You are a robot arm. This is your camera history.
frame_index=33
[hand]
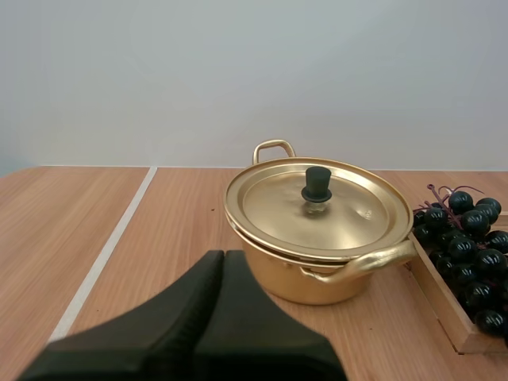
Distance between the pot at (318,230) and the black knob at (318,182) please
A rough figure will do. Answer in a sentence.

Measured in 3D, the distance from the pot at (318,230) to the black knob at (318,182) is 4 cm.

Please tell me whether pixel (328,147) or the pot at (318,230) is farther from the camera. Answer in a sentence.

Looking at pixel (328,147) and the pot at (318,230), the one further back is pixel (328,147).

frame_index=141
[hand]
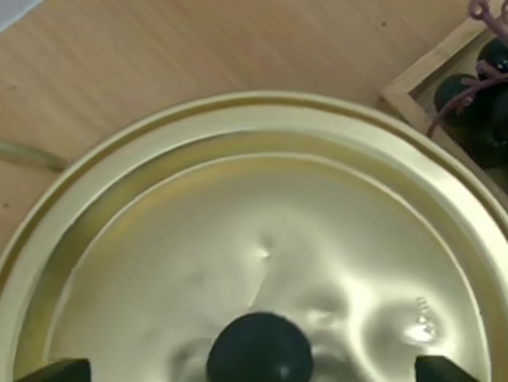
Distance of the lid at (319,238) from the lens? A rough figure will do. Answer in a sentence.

By my estimate, the lid at (319,238) is 17 cm from the camera.

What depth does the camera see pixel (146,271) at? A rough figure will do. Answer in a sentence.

The camera's distance to pixel (146,271) comes out to 17 cm.

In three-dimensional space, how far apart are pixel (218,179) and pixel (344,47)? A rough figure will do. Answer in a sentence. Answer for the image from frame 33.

A straight line from pixel (218,179) to pixel (344,47) would be 25 cm long.

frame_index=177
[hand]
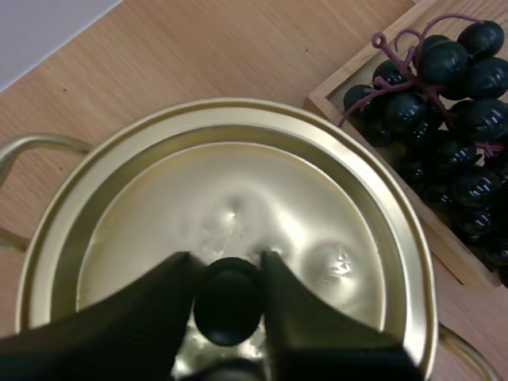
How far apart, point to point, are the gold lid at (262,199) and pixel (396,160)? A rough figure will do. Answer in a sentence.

The gold lid at (262,199) and pixel (396,160) are 11 cm apart.

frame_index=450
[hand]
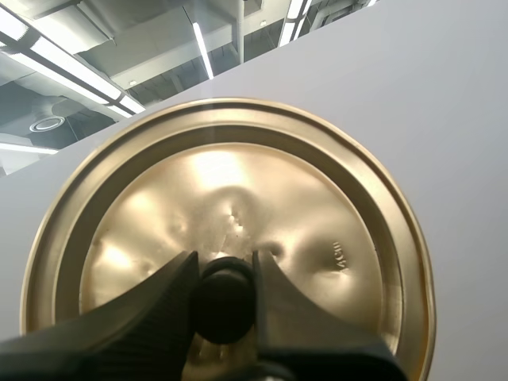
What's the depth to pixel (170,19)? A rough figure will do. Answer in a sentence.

Seen from the camera, pixel (170,19) lies at a depth of 207 cm.

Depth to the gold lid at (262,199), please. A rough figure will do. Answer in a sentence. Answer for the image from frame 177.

The gold lid at (262,199) lies at roughly 14 cm from the camera.

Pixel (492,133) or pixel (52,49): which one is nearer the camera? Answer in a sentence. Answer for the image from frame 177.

Weighing pixel (492,133) against pixel (52,49) for camera distance, the nearer is pixel (492,133).

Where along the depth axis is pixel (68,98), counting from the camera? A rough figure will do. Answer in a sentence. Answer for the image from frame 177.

The distance from the camera to pixel (68,98) is 21 cm.

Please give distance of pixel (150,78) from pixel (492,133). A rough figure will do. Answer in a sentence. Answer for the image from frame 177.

The vector from pixel (150,78) to pixel (492,133) has a length of 21 cm.

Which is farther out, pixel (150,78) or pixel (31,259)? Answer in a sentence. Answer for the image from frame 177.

Between pixel (31,259) and pixel (150,78), the one that lies farther from the camera is pixel (150,78).

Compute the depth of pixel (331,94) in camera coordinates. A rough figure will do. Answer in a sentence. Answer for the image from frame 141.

Pixel (331,94) is at a depth of 26 cm.

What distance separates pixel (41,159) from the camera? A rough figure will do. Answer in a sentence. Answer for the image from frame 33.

The range from the camera to pixel (41,159) is 49 cm.

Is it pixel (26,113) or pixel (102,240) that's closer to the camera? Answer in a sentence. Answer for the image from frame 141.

Depth-wise, of pixel (26,113) and pixel (102,240), the nearer is pixel (102,240).

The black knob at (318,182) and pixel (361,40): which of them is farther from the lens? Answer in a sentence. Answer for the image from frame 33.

From the camera's viewpoint, the farther of the black knob at (318,182) and pixel (361,40) is pixel (361,40).

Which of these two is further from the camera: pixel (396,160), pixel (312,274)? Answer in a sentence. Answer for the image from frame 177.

Comparing how far pixel (396,160) and pixel (312,274) are from the camera, the farther is pixel (396,160).

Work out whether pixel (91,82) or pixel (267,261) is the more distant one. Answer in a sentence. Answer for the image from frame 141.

In terms of distance to the camera, between pixel (91,82) and pixel (267,261) the larger belongs to pixel (91,82).

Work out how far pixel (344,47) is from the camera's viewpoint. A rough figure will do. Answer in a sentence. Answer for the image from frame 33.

The camera is separated from pixel (344,47) by 41 cm.

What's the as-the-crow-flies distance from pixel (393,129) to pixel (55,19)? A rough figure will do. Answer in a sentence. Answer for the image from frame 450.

The vector from pixel (393,129) to pixel (55,19) has a length of 200 cm.

